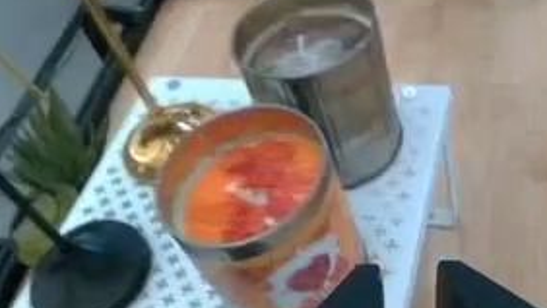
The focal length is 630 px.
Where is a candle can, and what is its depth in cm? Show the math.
Position in the image: (255, 214)
Opposite edges: (198, 265), (331, 162)
Span in pixels = sqrt((331 - 198)**2 + (265 - 162)**2) = 168 px
Actual span ~ 6.6 cm
Distance from the camera = focal length * actual span / span in pixels = 630 * 6.6 / 168 = 24.8 cm
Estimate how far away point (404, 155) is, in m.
0.362
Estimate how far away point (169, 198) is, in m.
0.268
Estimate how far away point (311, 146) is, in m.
0.268
